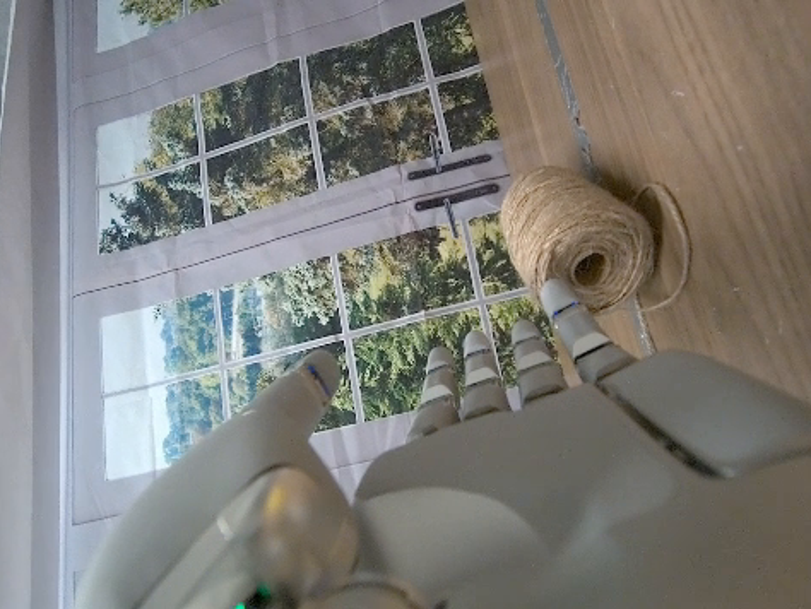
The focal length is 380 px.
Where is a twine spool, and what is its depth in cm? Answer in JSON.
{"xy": [579, 236], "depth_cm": 20.3}
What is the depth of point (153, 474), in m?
0.564
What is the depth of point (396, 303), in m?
0.552
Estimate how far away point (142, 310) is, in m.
0.613
